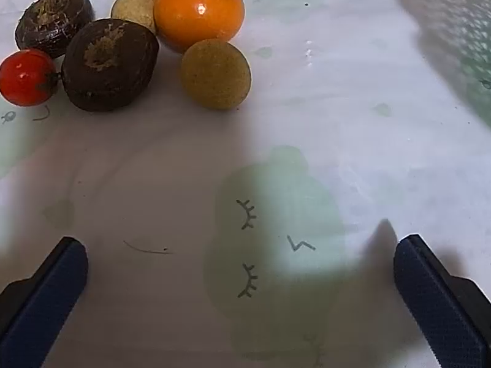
Operator: Suppose a camera move to centre the dark fruit at (110, 62) is too large. Which side of centre will the dark fruit at (110, 62) end up on, left or right?
Robot: right
Operator: Looking from the camera, where would a wedge on the round brown-green fruit at (215, 73) stop it from drifting sideways into the dark fruit at (110, 62), right or left?
Robot: left
Operator: With x growing to the right, is centre_x minus the small brownish-yellow fruit at (133, 7)'s x less than zero?
Robot: no
Operator: If the arm is centered on the round brown-green fruit at (215, 73) and needs to be centered on the small brownish-yellow fruit at (133, 7), does it move right or left in the camera view?
Robot: left
